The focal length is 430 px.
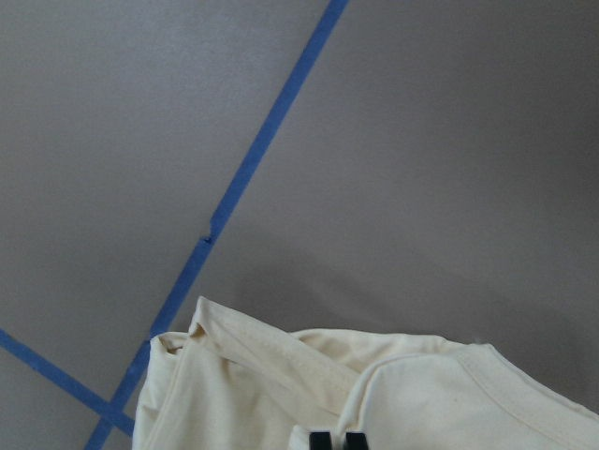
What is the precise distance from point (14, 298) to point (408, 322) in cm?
25.7

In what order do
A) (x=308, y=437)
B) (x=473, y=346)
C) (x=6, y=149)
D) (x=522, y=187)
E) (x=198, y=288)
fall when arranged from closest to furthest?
(x=308, y=437)
(x=473, y=346)
(x=522, y=187)
(x=198, y=288)
(x=6, y=149)

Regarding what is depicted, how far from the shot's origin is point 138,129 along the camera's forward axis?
28.1 cm

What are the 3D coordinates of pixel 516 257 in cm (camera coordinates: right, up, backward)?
(12.2, -1.9, -24.4)

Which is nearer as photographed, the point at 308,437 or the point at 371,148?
the point at 308,437

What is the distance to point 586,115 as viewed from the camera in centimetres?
24.1

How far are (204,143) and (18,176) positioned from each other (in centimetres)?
13.3

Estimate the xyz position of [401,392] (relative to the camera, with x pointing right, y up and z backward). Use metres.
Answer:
(0.048, -0.080, -0.206)

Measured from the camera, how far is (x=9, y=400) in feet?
0.93

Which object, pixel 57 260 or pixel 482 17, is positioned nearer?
pixel 482 17

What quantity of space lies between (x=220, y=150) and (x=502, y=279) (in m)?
0.18

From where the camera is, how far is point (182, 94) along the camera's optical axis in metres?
0.28

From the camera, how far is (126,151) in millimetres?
281

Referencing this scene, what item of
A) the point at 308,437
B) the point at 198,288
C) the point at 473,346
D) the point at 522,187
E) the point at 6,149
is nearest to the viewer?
the point at 308,437

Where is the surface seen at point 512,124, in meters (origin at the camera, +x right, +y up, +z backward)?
(0.121, 0.057, -0.247)

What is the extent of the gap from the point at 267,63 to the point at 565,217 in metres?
0.20

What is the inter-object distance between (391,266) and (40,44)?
277 mm

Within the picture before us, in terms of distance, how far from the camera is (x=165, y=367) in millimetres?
256

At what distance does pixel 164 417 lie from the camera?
246 millimetres

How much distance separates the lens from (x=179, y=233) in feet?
0.90

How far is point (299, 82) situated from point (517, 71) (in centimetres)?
12.6

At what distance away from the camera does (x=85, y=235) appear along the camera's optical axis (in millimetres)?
282

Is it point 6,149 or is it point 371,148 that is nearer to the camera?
point 371,148
